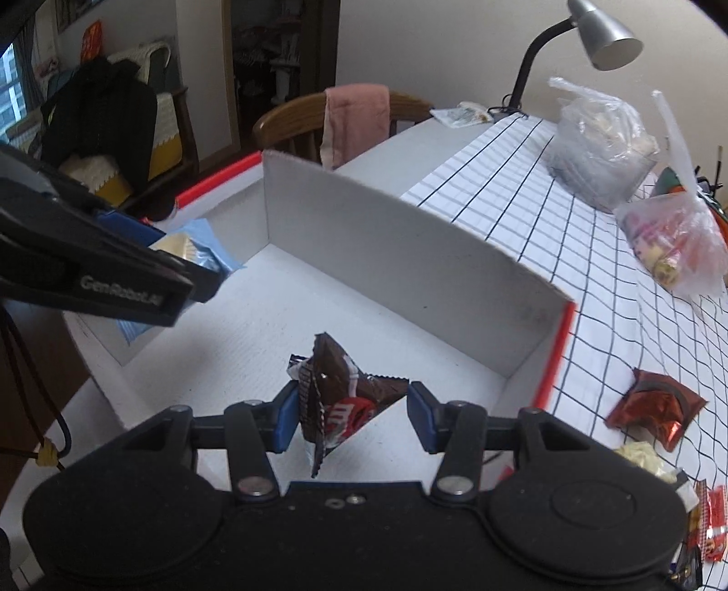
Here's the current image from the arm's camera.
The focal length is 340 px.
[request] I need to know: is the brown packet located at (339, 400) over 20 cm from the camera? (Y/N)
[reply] N
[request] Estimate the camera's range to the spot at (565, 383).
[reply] 27 cm
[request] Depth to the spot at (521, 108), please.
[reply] 71 cm
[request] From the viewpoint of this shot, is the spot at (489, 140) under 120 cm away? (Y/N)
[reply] Y
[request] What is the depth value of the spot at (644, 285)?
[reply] 37 cm
